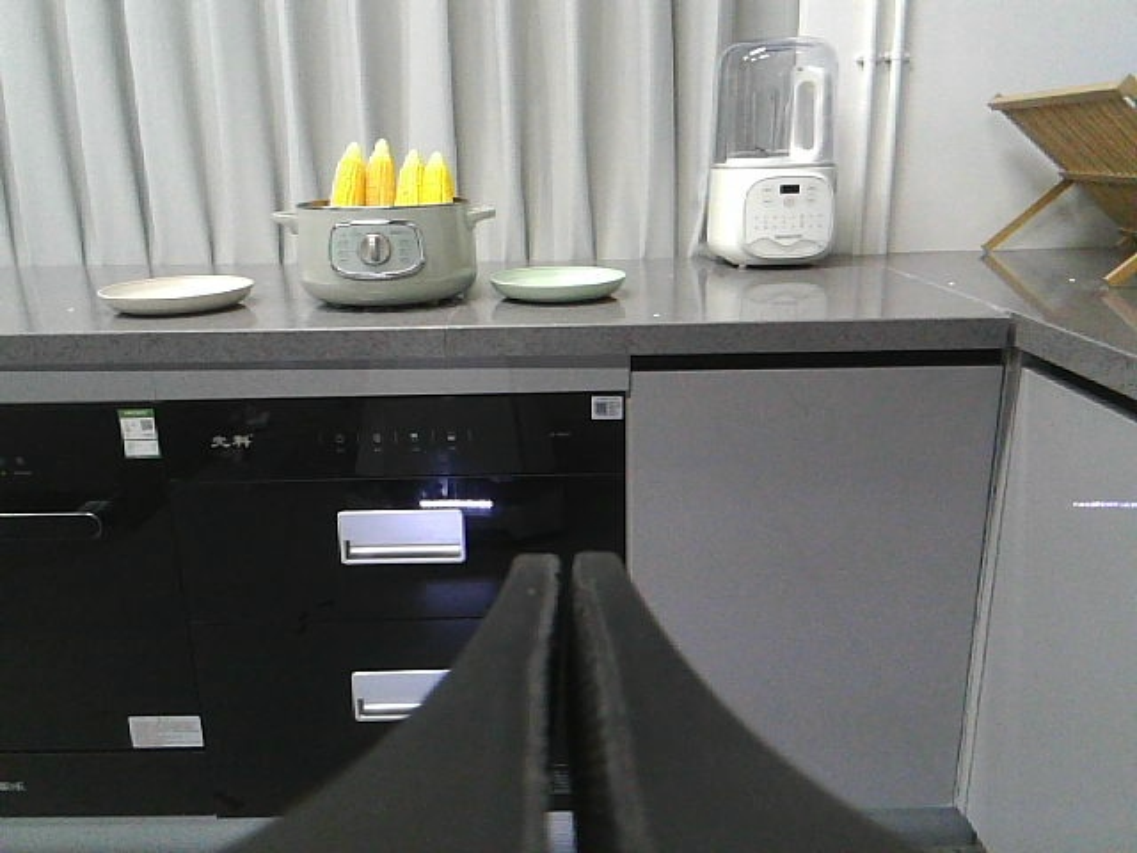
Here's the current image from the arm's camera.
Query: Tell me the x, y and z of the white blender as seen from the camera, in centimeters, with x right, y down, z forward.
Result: (33.3, -39.4, 146.1)
